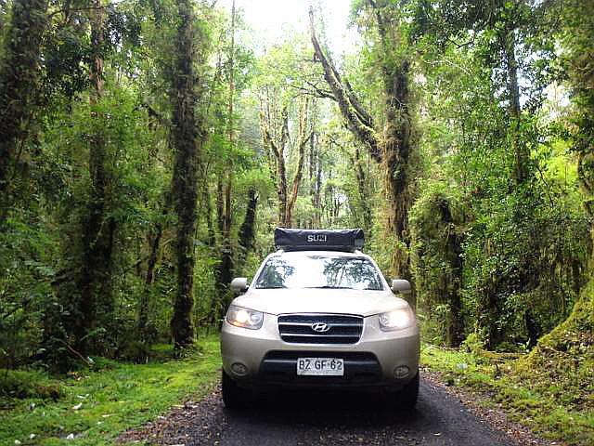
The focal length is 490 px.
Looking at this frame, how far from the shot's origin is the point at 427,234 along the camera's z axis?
13.3m

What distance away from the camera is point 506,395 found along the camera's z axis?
19.7 ft

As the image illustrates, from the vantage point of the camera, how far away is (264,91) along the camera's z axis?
3027cm

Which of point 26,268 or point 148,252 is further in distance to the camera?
point 148,252

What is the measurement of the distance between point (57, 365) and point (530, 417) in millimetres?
7034

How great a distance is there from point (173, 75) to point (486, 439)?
9.89 metres

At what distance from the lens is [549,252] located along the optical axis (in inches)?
349

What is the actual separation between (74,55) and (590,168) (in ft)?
26.2

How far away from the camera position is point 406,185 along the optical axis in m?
14.7

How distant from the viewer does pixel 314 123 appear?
3231cm

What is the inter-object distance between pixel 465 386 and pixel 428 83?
30.5 feet

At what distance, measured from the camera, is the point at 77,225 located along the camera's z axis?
8.99 metres

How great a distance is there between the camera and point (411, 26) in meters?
6.75

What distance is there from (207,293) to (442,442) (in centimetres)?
1281

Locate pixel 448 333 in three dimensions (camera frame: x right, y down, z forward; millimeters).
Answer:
(3989, 2891, 12984)

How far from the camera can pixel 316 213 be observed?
128ft

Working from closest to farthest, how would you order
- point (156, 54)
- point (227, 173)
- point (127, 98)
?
point (127, 98), point (156, 54), point (227, 173)

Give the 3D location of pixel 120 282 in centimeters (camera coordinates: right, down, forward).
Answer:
(-359, 122, 1004)

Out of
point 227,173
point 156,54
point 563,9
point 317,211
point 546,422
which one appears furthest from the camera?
point 317,211

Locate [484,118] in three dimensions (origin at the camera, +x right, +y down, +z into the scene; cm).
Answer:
(388, -217, 1026)

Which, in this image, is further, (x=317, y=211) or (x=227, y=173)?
(x=317, y=211)

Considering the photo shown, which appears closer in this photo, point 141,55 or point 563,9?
point 563,9

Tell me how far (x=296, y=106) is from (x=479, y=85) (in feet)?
78.0
